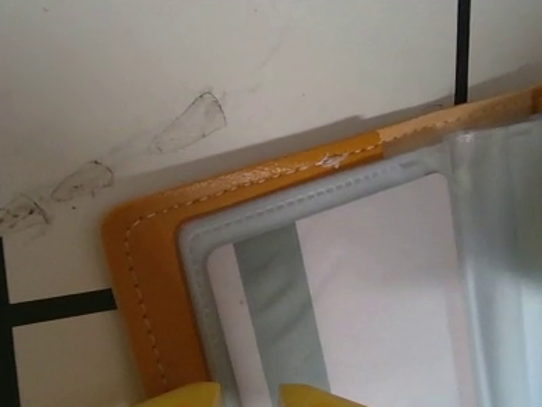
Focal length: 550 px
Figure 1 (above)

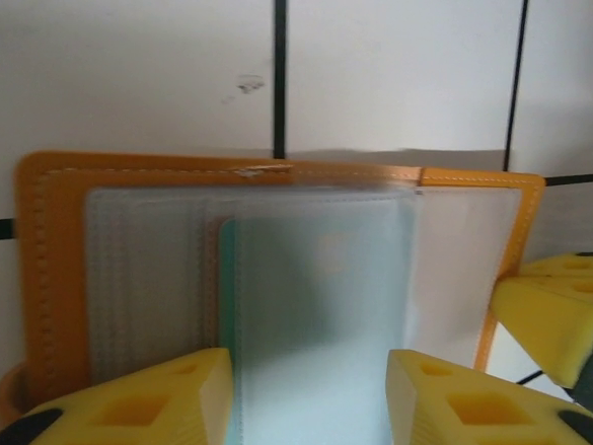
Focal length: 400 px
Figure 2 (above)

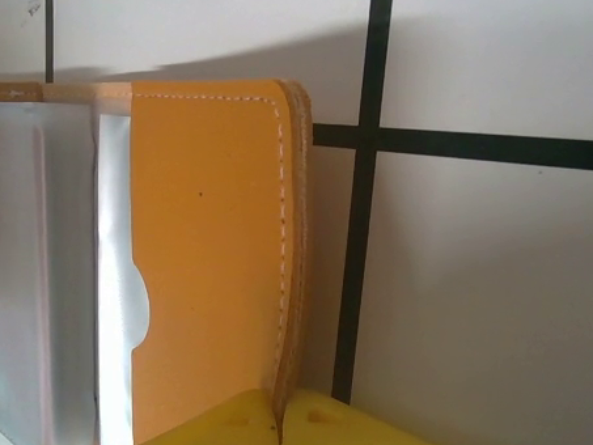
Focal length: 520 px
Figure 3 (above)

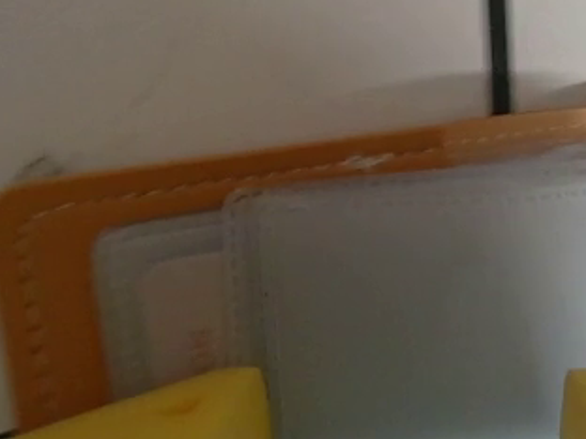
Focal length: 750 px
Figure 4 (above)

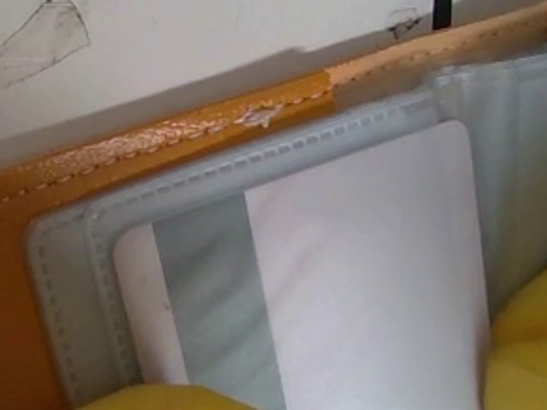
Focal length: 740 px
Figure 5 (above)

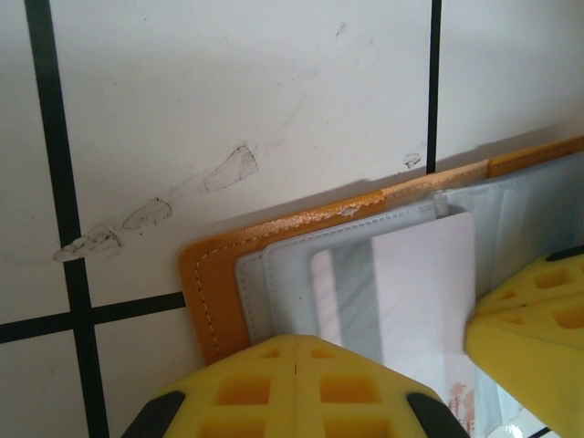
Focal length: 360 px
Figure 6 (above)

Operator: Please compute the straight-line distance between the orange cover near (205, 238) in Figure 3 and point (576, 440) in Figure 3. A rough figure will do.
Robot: 66 mm or so.
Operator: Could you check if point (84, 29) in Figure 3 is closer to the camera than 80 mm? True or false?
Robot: false
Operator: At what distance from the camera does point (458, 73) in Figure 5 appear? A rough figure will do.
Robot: 112 mm from the camera.
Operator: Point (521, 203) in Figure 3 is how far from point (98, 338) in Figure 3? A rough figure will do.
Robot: Approximately 96 mm.
